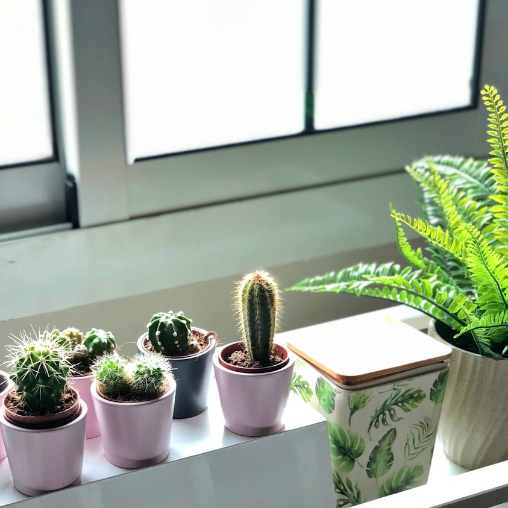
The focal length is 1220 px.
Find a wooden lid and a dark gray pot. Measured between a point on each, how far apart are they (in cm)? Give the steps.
Wooden lid: pixel (366, 348), depth ~ 105.5 cm
Dark gray pot: pixel (190, 378), depth ~ 98.7 cm
Gap across the image ~ 15.2 cm
Depth gap = 105.5 - 98.7 = 6.8 cm
Straight-line distance = sqrt(gap across the image**2 + depth gap**2) = sqrt(15.2**2 + 6.8**2) = 16.7 cm
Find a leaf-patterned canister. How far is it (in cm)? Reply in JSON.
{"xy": [374, 401], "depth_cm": 101.6}
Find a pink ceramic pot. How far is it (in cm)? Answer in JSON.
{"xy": [44, 454], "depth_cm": 89.4}
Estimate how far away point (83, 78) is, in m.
1.14
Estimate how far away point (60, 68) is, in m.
1.16
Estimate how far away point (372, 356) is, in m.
1.04
